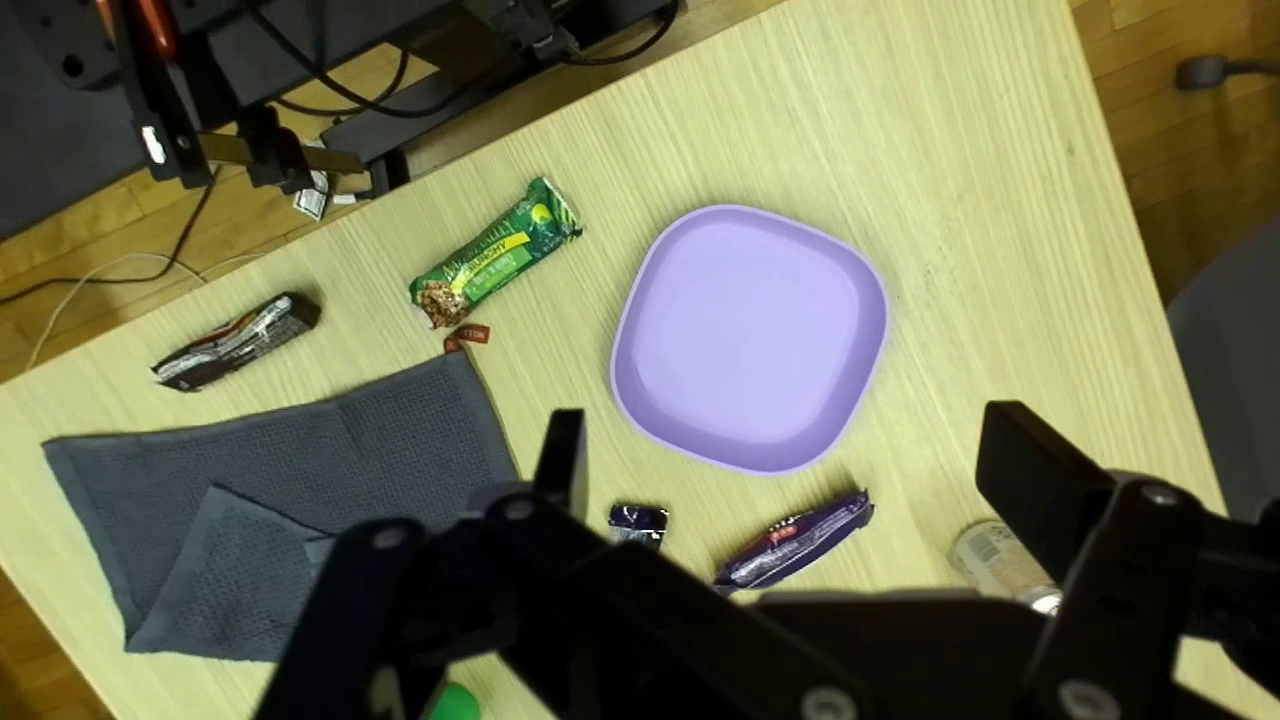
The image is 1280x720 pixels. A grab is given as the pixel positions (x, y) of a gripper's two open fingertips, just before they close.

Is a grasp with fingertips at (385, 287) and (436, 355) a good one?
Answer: No

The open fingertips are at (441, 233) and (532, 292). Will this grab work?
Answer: Yes

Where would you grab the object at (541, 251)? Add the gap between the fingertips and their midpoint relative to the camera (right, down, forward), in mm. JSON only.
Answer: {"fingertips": [[463, 227], [516, 295]], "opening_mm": 60, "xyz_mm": [-113, -65, 526]}

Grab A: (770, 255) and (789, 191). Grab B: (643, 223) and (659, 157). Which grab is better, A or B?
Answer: A

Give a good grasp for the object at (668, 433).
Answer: [[612, 295], [654, 309]]

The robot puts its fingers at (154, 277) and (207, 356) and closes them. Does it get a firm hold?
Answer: No

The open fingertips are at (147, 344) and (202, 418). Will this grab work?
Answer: No

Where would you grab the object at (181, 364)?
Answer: [[223, 313], [262, 373]]

